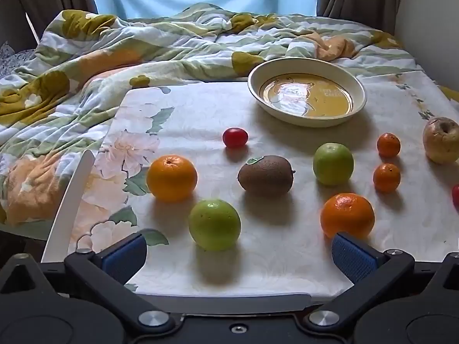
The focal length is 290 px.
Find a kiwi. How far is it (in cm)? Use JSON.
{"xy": [267, 176], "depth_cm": 31.3}
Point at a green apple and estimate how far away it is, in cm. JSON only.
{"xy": [214, 219], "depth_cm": 26.6}
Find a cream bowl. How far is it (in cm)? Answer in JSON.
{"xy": [276, 67], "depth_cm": 50.3}
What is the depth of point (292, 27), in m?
1.106
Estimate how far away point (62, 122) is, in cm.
76.2
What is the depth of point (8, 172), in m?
0.624
